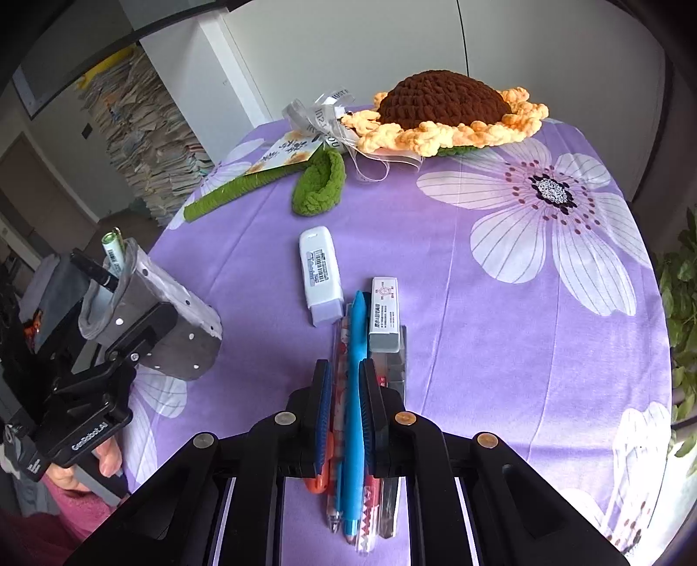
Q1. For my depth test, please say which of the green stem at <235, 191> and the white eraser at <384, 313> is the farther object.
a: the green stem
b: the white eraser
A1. a: the green stem

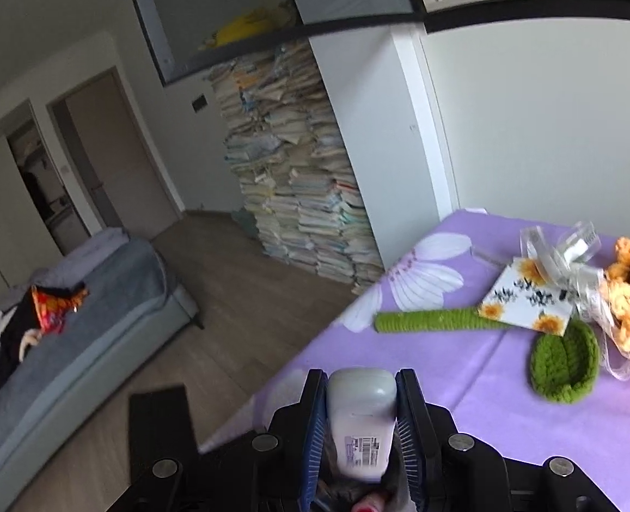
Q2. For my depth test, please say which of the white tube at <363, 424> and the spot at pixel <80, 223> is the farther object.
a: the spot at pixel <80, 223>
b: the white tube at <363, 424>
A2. a: the spot at pixel <80, 223>

